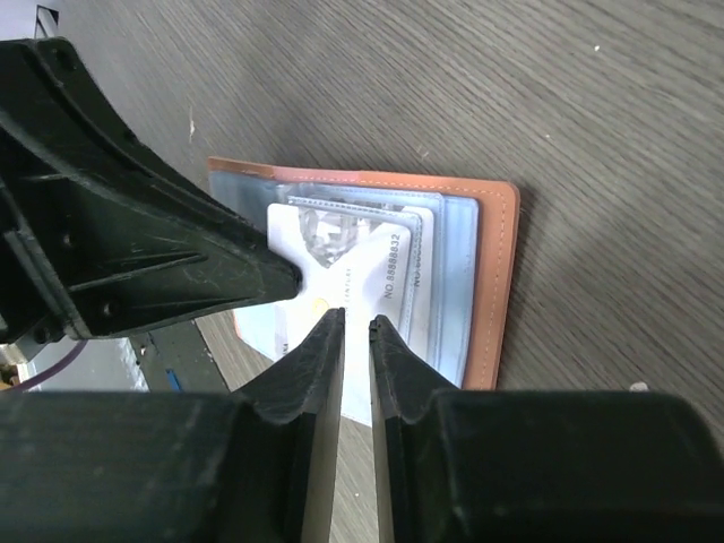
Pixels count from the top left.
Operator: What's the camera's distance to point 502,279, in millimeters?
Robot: 139 mm.
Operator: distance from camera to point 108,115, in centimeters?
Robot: 16.0 cm.
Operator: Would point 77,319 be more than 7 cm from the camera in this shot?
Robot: Yes.
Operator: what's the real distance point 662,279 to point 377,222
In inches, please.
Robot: 3.3 in.
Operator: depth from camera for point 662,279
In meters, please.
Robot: 0.115 m.
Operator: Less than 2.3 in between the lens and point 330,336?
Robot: No.
